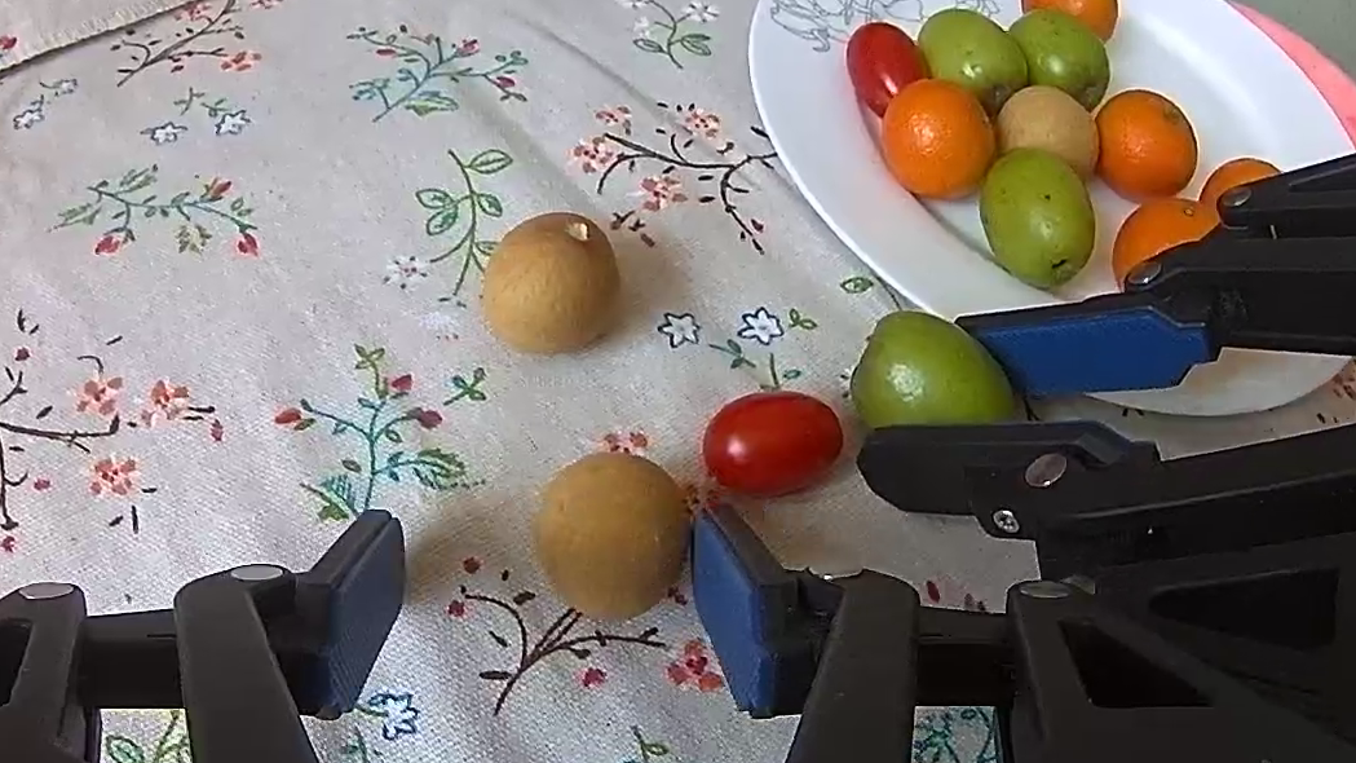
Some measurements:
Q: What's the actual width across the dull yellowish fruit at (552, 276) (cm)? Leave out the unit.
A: 2.6
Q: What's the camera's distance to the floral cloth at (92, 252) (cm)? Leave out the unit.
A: 20.9
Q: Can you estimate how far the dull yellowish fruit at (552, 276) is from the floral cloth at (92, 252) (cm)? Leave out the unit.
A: 11.2
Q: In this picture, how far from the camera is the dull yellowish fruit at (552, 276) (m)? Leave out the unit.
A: 0.185
